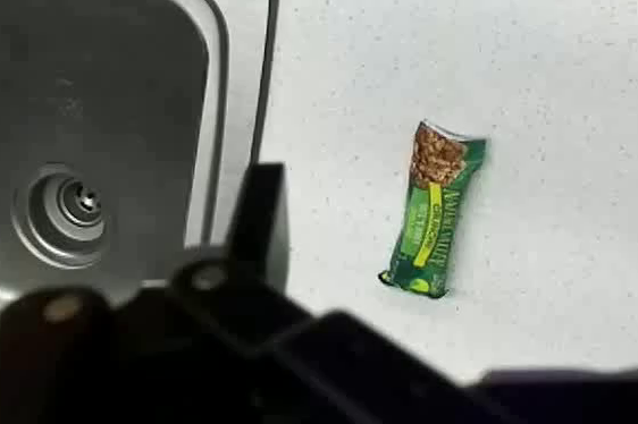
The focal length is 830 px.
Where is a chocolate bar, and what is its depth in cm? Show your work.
Pixel: (433, 213)
Edge pixels: (409, 292), (453, 133)
Size in pixels = sqrt((453 - 409)^2 + (292 - 133)^2) = 165 px
Real size: about 12.4 cm
Distance = focal length * real size / size in pixels = 830 * 12.4 / 165 = 62.4 cm
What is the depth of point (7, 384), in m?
0.092
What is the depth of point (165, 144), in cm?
79.3
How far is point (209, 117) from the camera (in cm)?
63.1
